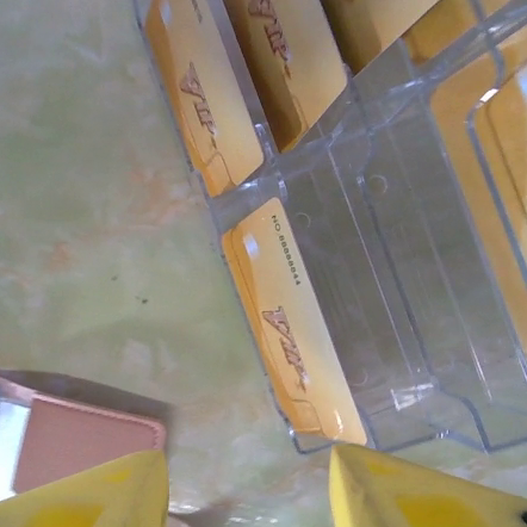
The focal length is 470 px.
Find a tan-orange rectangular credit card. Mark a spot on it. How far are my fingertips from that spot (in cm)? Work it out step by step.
Where the fingertips would meet: pixel (248, 468), depth ≈ 9.3 cm
Tan-orange rectangular credit card: pixel (264, 256), depth ≈ 17.0 cm
Ahead = object depth - fingertip depth = 17.0 - 9.3 = 7.7 cm
Right of the fingertips ≈ 0.7 cm
Down from the fingertips ≈ -4.7 cm
Straight-line distance = √(ahead² + right² + down²) = √(7.7² + 0.7² + (-4.7)²) = 9.0 cm
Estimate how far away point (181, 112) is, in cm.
19.0
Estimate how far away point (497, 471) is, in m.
0.193
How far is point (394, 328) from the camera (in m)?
0.197
